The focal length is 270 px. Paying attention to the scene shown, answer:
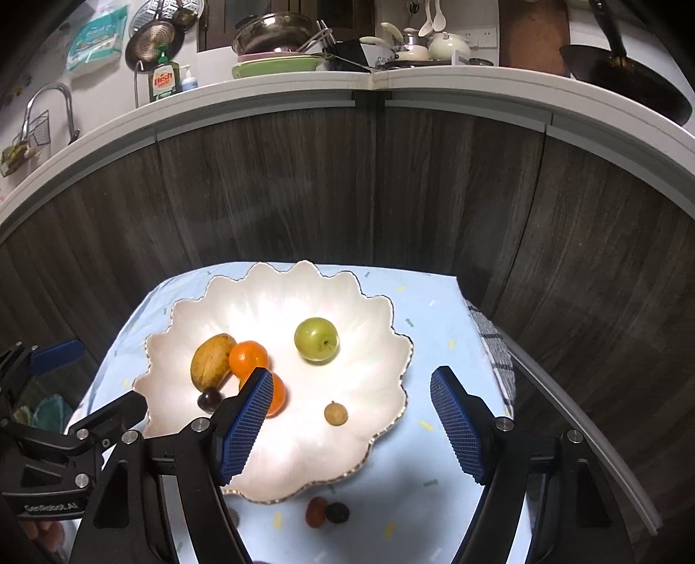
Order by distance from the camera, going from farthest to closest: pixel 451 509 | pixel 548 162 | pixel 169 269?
pixel 169 269
pixel 548 162
pixel 451 509

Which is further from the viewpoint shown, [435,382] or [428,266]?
[428,266]

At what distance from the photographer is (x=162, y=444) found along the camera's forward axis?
0.207 ft

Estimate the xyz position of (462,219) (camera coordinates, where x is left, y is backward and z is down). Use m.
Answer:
(-0.180, -0.394, -0.128)

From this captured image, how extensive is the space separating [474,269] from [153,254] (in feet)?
2.00

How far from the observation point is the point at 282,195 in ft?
1.67

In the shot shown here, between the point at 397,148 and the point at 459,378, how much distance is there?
1.427 ft

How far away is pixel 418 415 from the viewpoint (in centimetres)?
25.0

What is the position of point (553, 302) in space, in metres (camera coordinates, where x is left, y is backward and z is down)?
(-0.270, -0.284, 0.005)

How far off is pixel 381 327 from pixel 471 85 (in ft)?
1.12

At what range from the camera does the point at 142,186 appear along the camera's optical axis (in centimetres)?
34.8

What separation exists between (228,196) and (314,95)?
263 mm

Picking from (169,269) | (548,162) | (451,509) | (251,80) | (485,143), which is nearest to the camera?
(451,509)

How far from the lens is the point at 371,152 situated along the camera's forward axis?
1.770ft

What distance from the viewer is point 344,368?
29.1 centimetres

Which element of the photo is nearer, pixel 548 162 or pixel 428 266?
pixel 548 162

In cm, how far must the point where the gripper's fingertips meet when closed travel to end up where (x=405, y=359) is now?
11.5

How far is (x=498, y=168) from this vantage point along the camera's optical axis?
0.970 ft

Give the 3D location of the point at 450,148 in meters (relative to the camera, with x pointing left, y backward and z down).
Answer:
(-0.156, -0.355, -0.239)

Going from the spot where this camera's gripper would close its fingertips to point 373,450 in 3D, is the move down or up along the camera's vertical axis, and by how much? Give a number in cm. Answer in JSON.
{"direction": "down", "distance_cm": 10.8}

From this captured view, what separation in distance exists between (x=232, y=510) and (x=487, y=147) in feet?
1.71

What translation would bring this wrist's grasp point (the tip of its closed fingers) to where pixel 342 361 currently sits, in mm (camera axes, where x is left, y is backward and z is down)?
(11, -169, 34)

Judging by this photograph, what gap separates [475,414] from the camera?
7.8cm

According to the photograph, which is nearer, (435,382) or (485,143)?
(435,382)

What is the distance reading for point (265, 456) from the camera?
0.21 meters

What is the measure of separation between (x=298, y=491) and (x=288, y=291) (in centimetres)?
24.6

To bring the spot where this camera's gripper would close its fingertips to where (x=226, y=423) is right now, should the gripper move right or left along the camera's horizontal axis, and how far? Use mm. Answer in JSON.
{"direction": "left", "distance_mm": 42}
